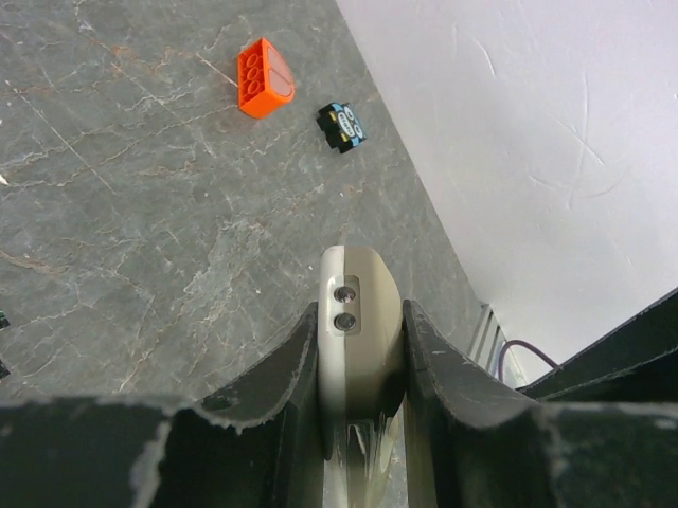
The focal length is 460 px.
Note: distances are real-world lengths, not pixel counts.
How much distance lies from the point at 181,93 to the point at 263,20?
0.196 m

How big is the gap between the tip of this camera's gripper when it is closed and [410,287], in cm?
40.0

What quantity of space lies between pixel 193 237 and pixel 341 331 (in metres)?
0.214

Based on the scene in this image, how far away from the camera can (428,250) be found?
25.15 inches

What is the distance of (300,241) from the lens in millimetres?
392

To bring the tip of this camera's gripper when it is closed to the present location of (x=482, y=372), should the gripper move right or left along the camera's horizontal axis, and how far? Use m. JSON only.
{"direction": "right", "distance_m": 0.019}

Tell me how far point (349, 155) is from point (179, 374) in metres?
0.350

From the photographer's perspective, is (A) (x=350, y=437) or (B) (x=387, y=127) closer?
(A) (x=350, y=437)

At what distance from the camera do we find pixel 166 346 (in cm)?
25.4

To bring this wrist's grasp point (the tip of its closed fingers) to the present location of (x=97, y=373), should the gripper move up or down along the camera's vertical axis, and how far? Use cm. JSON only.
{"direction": "down", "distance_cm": 3.7}

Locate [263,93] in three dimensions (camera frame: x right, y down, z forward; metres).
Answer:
(-0.061, -0.132, 0.380)

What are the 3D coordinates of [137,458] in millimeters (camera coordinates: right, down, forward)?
(-14, 14, 33)

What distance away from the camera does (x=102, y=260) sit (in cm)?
24.3

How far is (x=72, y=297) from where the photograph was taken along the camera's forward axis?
0.736 ft

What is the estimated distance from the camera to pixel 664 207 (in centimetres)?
62.7

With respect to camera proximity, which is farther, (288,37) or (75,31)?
(288,37)

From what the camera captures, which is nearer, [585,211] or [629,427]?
[629,427]

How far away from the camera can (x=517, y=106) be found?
2.205 ft

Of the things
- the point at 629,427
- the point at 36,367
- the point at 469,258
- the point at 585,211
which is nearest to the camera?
the point at 629,427

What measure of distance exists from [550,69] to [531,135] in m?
0.096

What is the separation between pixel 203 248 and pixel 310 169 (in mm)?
180

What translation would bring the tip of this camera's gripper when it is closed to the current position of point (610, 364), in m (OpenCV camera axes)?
(0.102, 0.026, 0.029)

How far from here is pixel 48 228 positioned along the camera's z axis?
227 millimetres

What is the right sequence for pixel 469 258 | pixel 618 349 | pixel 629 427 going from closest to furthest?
pixel 629 427, pixel 618 349, pixel 469 258

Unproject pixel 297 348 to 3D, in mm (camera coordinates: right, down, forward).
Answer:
(-9, 21, 104)

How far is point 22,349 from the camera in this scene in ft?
0.657

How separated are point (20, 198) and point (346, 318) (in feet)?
0.625
